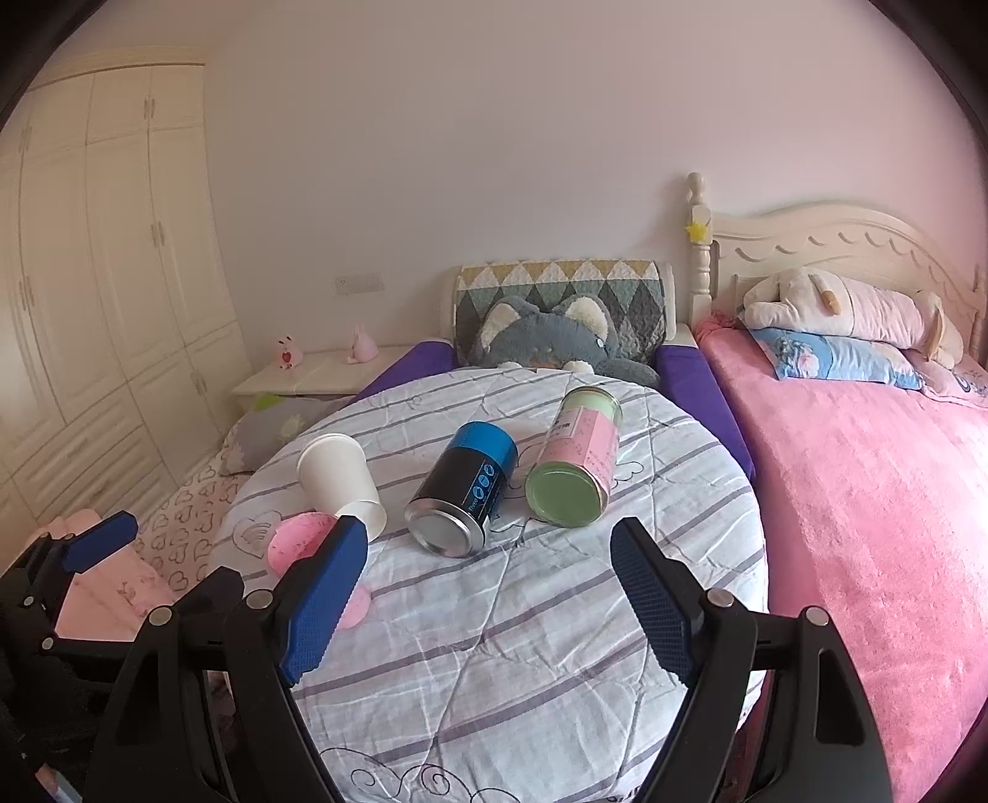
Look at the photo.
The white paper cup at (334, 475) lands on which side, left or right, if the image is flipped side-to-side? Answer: right
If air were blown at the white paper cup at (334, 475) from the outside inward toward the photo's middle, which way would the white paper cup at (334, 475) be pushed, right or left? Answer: right
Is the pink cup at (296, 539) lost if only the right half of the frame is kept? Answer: yes
